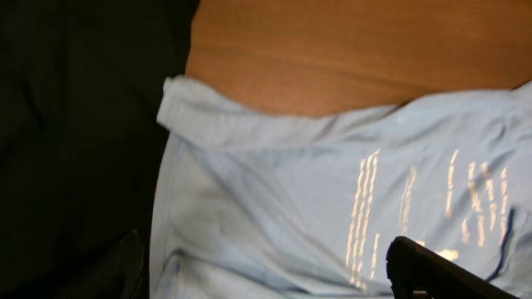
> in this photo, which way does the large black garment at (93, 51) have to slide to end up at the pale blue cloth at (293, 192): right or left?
Right.
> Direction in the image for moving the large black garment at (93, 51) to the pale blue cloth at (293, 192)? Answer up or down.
Down.
